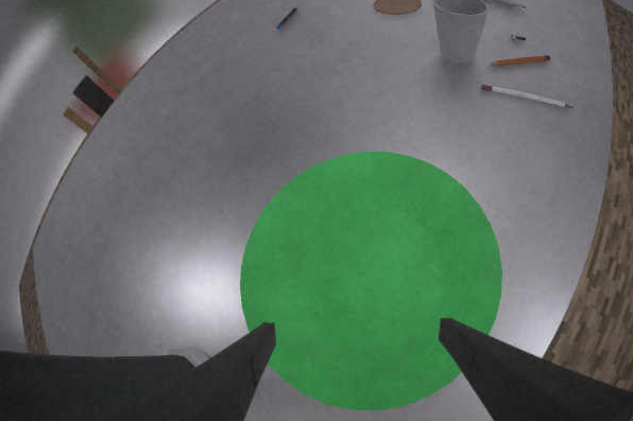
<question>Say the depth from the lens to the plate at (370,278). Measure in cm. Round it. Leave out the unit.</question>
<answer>26</answer>
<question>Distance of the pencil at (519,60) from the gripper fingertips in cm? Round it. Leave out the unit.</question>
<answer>44</answer>
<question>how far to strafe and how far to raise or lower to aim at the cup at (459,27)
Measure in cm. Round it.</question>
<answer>right: 15 / up: 31</answer>
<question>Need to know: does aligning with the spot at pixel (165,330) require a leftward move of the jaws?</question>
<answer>Yep</answer>
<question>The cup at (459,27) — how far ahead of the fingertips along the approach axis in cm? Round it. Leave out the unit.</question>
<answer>15</answer>
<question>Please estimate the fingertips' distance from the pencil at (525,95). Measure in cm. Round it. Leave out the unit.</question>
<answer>37</answer>
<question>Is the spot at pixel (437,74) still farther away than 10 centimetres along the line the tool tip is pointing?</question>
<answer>Yep</answer>
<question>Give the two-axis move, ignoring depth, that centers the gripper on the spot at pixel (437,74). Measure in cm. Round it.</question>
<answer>right: 13 / up: 26</answer>
